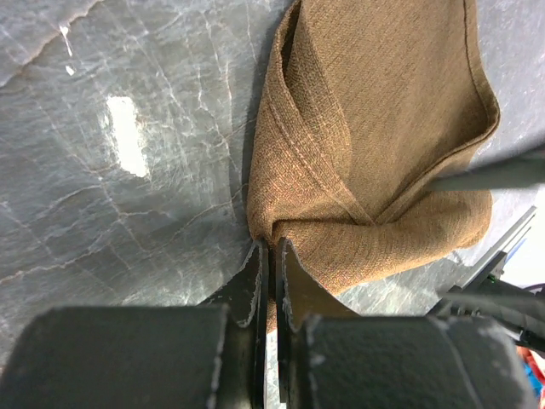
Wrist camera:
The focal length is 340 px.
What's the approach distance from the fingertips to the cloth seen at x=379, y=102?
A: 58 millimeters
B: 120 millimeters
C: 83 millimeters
C
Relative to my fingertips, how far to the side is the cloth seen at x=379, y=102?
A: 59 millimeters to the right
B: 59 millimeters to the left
A
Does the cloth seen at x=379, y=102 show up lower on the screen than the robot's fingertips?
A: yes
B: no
B
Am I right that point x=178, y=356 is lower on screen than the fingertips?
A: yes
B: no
A
